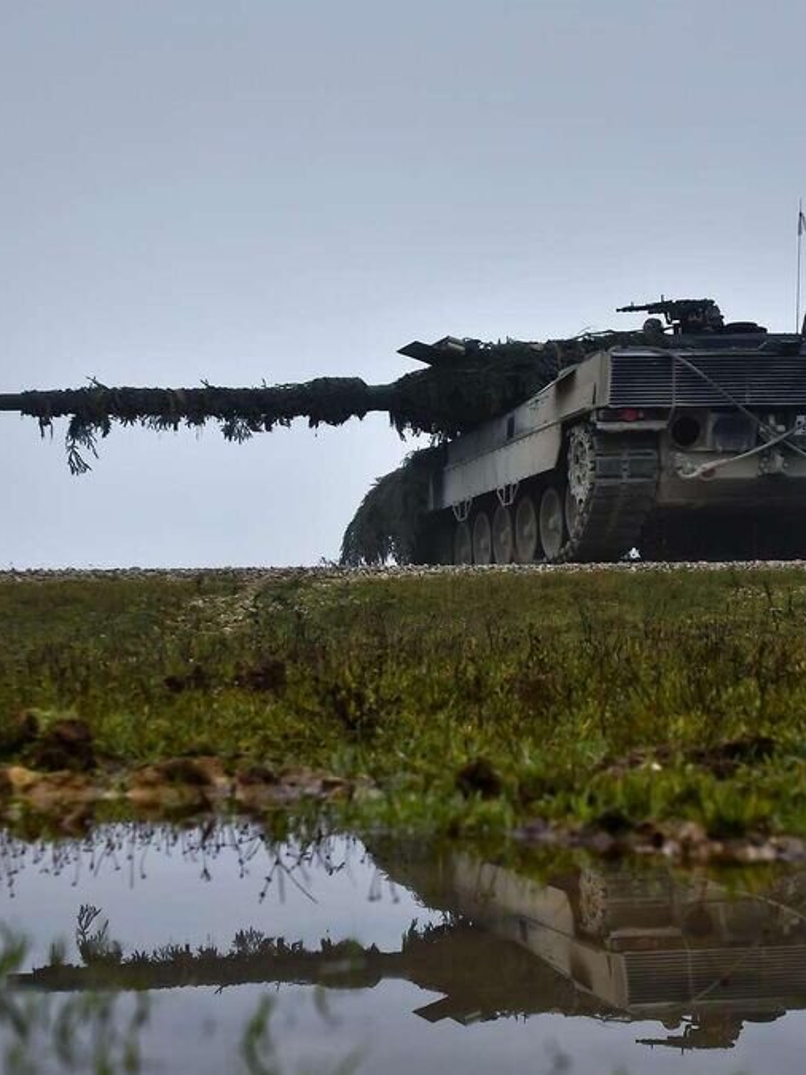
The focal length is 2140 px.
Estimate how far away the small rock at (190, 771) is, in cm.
610.7
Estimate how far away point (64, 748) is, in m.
6.449
